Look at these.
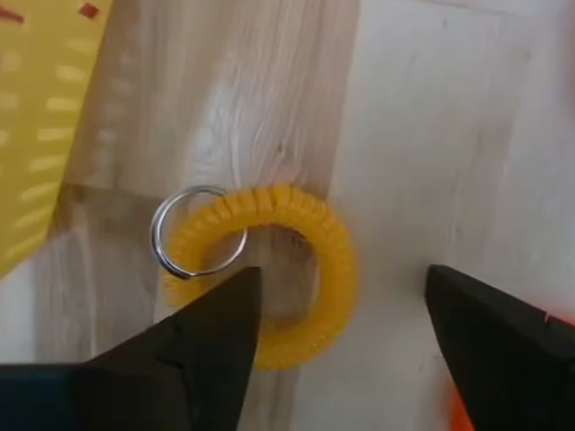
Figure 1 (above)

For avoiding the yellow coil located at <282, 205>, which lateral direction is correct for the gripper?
Right

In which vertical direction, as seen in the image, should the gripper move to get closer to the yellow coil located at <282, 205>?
Up

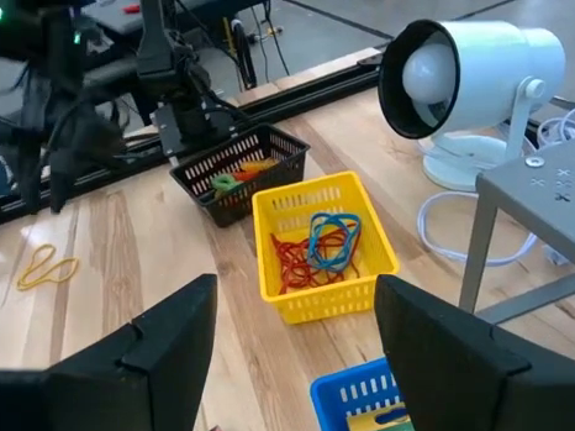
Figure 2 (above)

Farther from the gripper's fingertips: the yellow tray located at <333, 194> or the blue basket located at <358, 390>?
The yellow tray

